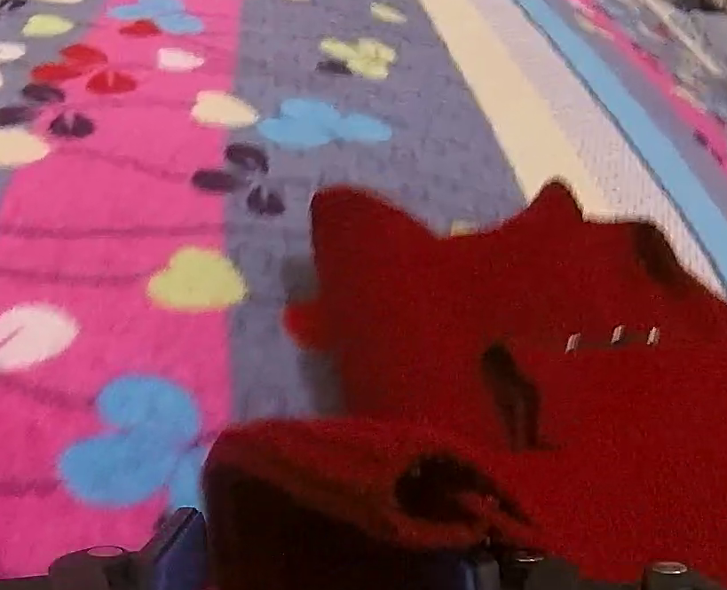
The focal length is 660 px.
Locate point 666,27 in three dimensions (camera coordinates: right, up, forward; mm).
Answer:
(714, 640, 1352)

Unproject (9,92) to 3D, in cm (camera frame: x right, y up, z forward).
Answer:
(-20.4, 12.5, 33.7)

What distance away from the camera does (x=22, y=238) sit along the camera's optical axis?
0.876ft

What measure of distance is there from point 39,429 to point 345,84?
1.155ft

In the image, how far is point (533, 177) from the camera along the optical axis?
487 mm

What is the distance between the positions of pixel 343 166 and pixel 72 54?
197mm

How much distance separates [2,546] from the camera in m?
0.18

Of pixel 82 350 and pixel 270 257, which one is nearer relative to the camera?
pixel 82 350

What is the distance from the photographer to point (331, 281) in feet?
0.93

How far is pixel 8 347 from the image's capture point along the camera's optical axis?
0.746 feet

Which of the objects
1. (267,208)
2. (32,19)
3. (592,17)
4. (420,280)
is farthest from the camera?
(592,17)

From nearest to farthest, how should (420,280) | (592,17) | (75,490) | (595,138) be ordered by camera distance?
1. (75,490)
2. (420,280)
3. (595,138)
4. (592,17)

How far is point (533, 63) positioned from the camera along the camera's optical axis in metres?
0.70

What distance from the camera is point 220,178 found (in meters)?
0.35

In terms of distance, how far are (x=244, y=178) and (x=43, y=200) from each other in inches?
4.36

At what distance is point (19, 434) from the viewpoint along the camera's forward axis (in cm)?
20.6

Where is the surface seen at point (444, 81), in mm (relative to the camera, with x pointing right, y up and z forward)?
(71, 187, 553)

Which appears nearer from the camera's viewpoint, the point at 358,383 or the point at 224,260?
the point at 358,383

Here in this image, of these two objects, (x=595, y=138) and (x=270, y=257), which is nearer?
(x=270, y=257)

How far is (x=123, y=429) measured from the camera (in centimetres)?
22.3

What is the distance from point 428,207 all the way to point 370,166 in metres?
0.04

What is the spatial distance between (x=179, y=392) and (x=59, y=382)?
1.85 inches

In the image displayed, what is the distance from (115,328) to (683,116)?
2.861ft
